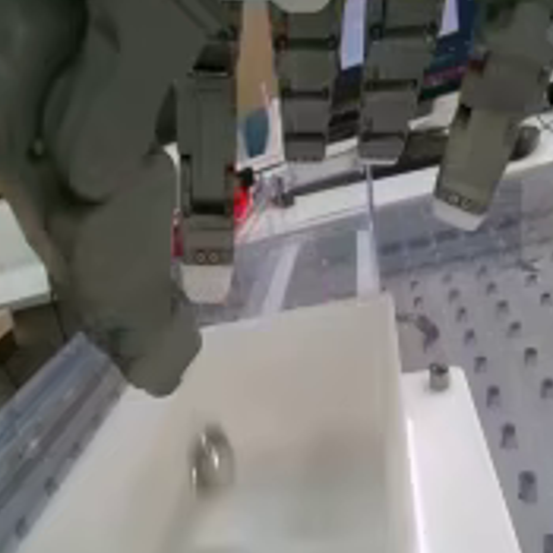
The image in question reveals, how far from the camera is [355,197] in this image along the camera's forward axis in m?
0.83

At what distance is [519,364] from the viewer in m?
0.22

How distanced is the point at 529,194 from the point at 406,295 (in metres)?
0.19

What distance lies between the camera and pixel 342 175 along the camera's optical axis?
95.3 cm

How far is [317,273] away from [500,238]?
6.10 inches

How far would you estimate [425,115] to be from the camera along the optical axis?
48.21 inches

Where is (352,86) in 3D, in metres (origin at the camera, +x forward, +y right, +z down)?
(1.085, 0.187, -0.351)

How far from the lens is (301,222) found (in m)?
0.77

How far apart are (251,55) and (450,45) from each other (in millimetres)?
1861

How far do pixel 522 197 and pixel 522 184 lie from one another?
3.2cm

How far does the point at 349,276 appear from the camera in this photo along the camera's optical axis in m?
0.38

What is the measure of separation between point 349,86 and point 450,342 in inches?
36.28

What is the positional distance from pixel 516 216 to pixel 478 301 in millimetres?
136

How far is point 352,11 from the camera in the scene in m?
1.05

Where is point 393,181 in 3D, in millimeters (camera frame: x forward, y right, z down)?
(857, 229, -139)

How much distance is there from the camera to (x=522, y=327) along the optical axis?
0.809 feet

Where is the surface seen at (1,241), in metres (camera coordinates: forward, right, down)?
(1.534, -0.978, -0.092)

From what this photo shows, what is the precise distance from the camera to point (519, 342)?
23.6 cm
